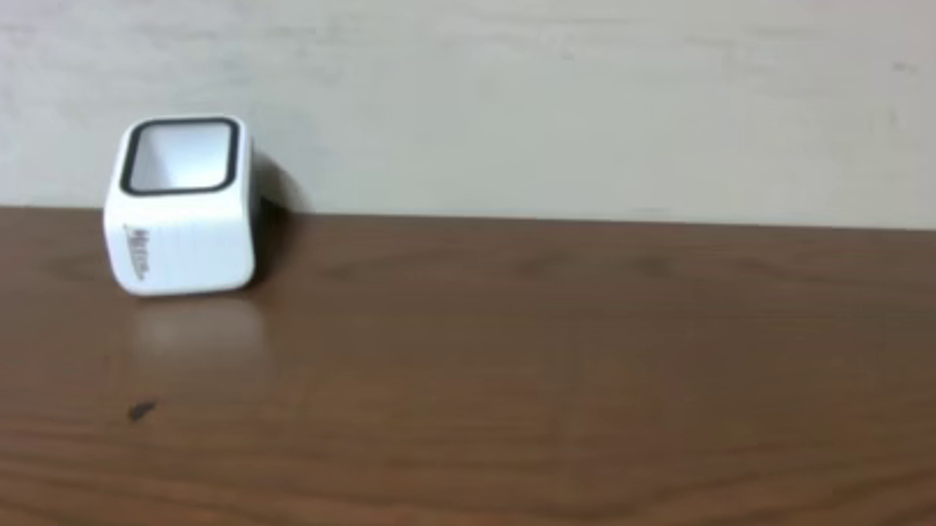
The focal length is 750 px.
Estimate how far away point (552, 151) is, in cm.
58.6
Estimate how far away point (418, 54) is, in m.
0.550
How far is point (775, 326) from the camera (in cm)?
47.2
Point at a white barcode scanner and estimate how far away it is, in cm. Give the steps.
Location: (180, 192)
Edge pixels: (107, 205), (257, 205)
Span in the image = 257 − 107 = 150 px
Actual span ≈ 8.9 cm
Depth = focal length × actual span ÷ span in the image = 750 × 8.9 ÷ 150 = 44.5 cm
